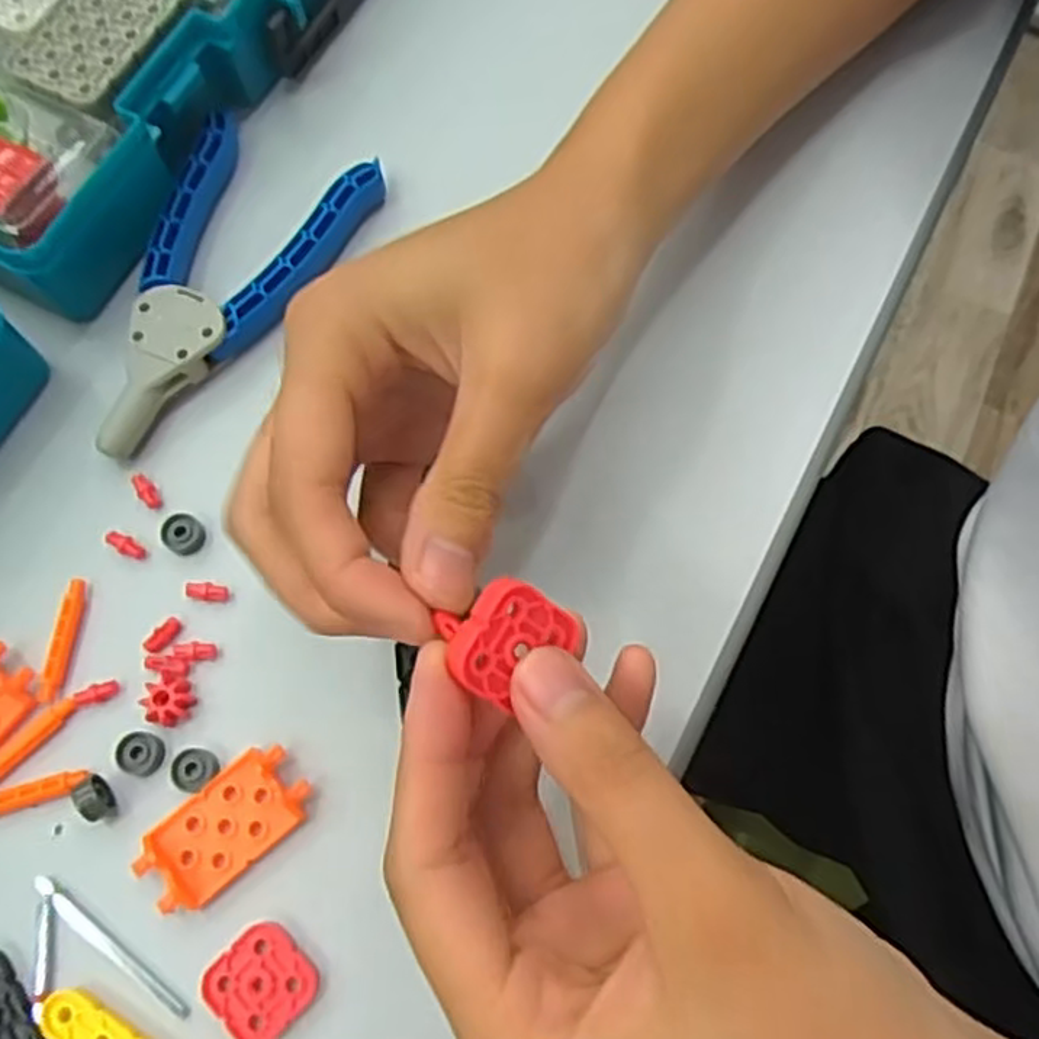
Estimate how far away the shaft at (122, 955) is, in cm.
25.0
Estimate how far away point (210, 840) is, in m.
0.25
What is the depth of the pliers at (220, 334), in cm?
30.8
